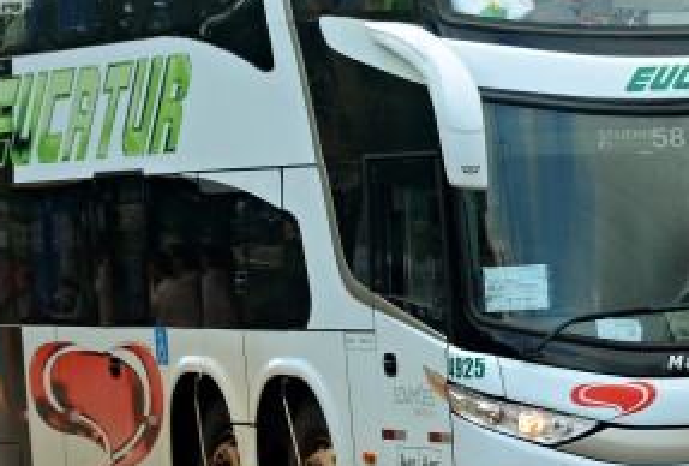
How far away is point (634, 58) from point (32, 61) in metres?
5.47

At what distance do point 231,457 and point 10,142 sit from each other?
346 cm

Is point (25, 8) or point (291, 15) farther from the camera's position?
point (25, 8)

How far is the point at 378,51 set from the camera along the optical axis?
1387 centimetres

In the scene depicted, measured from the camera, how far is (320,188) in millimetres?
14525

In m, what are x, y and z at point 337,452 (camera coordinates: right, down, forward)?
(-0.04, 1.11, 14.40)

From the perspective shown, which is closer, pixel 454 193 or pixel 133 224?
pixel 454 193

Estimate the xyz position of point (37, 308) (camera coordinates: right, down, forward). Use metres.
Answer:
(-1.93, 0.47, 17.98)

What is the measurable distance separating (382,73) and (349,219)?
0.84 metres

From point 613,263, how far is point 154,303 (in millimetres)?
3932

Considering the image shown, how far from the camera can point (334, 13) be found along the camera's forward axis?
14323 millimetres

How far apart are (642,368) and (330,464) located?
2.07 m

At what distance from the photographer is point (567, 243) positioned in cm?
1333

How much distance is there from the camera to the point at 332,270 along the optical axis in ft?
47.4

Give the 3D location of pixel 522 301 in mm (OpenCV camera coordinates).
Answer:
(826, 318, 13275)

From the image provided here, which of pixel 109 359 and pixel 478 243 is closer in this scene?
pixel 478 243

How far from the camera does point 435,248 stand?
13.5 metres

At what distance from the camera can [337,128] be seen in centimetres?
1435

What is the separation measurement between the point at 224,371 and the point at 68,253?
2.24 m

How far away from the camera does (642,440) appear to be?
13.2 m

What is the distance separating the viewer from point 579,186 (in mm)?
13399
